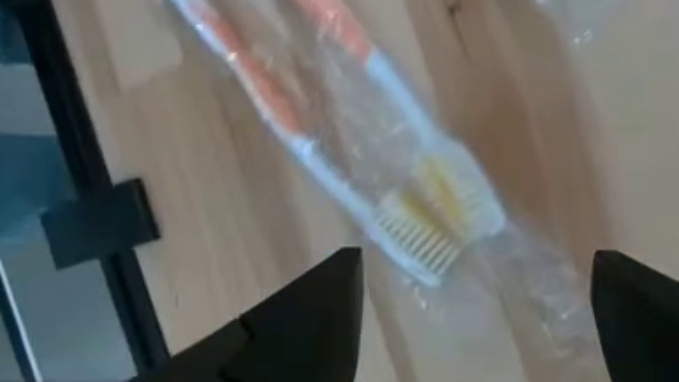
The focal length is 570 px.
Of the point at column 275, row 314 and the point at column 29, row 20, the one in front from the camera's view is the point at column 275, row 314.
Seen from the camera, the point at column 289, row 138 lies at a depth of 198 millimetres.
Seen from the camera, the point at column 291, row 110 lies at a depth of 195 millimetres.
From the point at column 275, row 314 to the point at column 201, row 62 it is 152 millimetres.
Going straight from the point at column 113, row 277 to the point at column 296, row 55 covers 126 millimetres.
